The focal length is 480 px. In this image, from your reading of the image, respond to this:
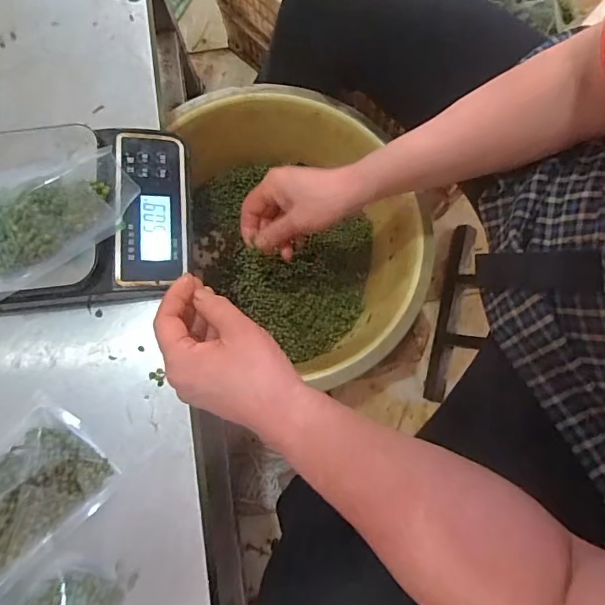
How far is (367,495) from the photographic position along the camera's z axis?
12.13 inches

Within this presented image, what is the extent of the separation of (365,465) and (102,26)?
503 millimetres

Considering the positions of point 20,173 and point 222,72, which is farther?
point 222,72

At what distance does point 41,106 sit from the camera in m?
0.475

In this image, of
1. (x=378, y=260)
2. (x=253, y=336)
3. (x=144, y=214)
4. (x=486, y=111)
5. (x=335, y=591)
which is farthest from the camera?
(x=335, y=591)

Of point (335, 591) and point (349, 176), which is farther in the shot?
point (335, 591)

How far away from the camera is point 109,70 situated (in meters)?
0.478

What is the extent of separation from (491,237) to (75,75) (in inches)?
18.08

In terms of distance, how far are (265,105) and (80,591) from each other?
1.703 ft

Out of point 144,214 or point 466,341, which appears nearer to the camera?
point 144,214

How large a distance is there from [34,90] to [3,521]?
395mm

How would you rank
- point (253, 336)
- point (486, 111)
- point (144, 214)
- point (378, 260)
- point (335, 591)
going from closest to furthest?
point (253, 336) → point (486, 111) → point (144, 214) → point (378, 260) → point (335, 591)

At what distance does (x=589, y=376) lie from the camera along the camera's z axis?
38.0 cm

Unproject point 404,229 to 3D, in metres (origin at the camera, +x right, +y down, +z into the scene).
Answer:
(0.129, -0.094, 0.596)

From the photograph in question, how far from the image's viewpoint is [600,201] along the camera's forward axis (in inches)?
14.25

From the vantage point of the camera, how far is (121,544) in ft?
1.325

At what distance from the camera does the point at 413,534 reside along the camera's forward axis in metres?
0.304

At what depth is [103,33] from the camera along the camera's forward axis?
1.603 ft

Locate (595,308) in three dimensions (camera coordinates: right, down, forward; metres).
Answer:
(0.223, 0.003, 0.361)

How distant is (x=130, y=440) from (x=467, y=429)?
551 mm

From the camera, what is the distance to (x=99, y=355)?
0.429 meters

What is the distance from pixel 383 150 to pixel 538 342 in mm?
212

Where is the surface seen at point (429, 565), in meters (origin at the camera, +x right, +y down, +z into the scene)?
(0.077, 0.156, 0.305)
